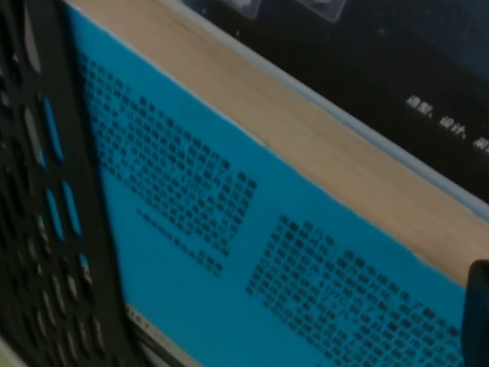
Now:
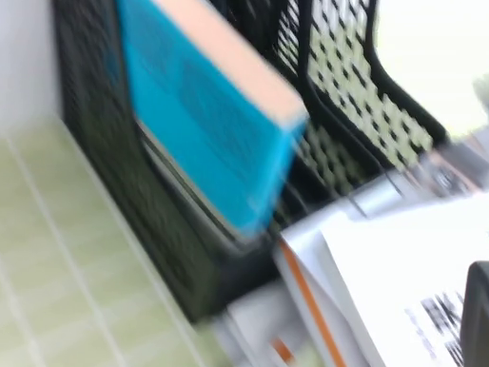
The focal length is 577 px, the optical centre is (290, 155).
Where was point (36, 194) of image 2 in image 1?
out of view
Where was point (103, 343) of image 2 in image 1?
out of view
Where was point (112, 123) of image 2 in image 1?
[42, 308]
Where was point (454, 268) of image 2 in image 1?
out of view
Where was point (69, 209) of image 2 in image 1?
out of view
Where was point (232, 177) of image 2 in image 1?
out of view
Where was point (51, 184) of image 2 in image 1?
out of view
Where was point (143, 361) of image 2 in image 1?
out of view
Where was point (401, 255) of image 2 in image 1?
out of view
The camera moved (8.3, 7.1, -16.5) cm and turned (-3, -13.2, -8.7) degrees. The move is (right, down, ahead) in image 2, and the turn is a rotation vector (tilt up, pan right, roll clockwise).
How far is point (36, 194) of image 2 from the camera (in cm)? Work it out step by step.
In image 1: out of view, so can't triangulate
Depth by eye ≈ 51.8 cm
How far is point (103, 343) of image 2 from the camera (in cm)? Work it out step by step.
In image 1: out of view, so can't triangulate
Depth by eye ≈ 44.1 cm
